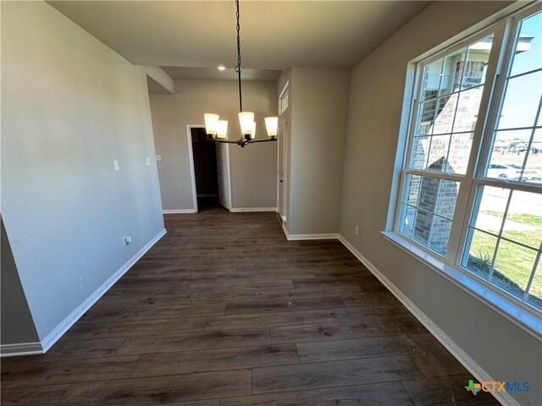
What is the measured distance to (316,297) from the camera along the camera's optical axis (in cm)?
226

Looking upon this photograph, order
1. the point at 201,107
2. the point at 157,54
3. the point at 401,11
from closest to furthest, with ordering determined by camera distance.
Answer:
the point at 401,11, the point at 157,54, the point at 201,107

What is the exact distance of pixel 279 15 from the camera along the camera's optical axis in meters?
1.92

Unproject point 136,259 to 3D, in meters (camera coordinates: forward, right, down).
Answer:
(3.02, -1.89, 0.79)

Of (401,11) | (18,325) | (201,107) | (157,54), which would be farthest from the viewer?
(201,107)

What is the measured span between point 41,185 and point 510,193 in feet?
10.8

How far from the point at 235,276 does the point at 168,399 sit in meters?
1.38

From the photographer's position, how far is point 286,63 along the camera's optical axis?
300 cm

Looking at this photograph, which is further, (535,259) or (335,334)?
(335,334)

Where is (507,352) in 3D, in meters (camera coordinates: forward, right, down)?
(1.27, 1.40, 0.88)

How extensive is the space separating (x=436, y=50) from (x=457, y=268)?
5.94ft

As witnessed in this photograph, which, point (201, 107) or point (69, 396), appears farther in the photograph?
point (201, 107)

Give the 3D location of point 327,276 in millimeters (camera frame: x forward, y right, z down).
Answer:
(2643, 692, 900)

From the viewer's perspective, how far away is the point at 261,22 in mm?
2016

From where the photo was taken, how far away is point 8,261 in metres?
1.46

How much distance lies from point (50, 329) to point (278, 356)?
1.82 m

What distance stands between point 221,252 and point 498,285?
2926 millimetres

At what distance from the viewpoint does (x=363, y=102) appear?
9.38 ft

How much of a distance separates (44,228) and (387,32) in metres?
3.58

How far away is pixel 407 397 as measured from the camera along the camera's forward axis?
52.8 inches

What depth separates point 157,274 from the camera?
2.69m

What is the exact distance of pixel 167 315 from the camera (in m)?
2.02
